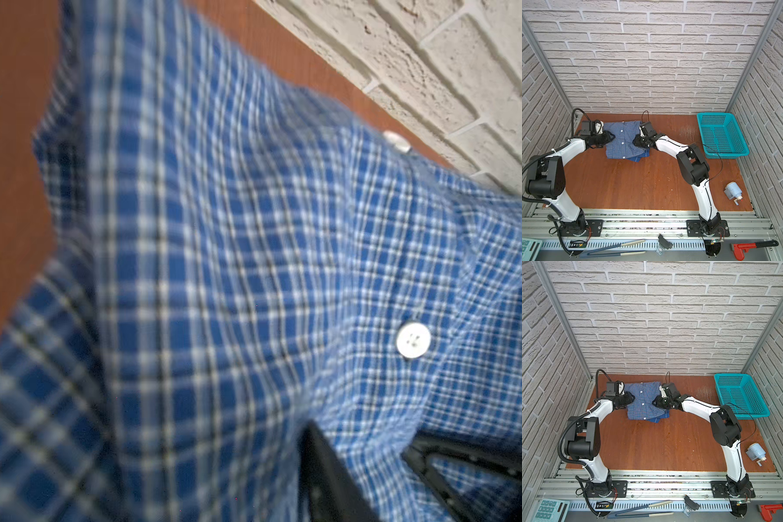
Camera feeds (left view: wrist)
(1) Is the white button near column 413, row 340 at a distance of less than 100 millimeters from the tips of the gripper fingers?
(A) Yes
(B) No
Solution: A
